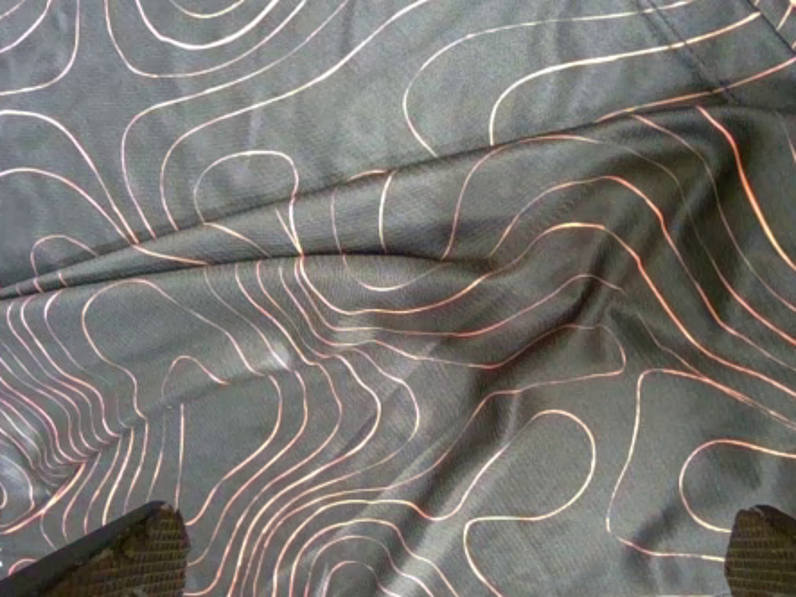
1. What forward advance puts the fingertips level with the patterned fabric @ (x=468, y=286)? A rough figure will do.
11 centimeters from the fingertips.
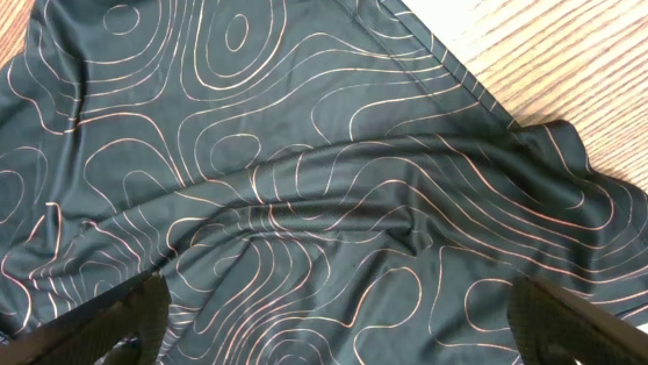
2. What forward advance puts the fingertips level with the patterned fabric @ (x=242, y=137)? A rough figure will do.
18 centimeters from the fingertips.
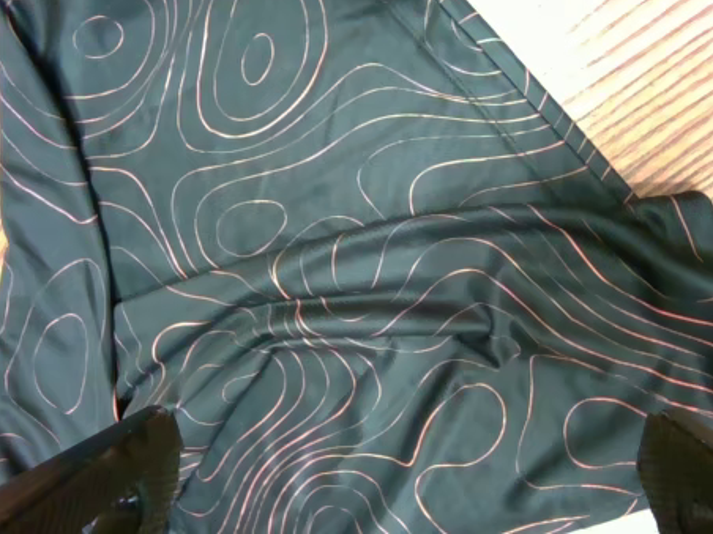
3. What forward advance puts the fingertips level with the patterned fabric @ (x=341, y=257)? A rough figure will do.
17 centimeters from the fingertips.
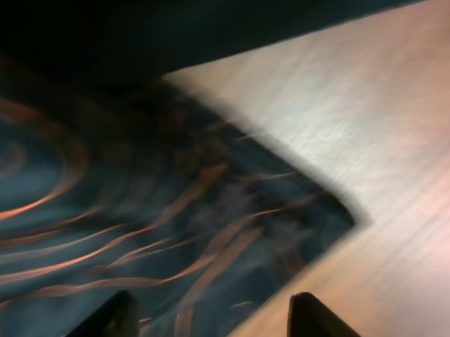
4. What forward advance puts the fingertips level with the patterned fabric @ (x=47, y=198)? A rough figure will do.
5 centimeters from the fingertips.
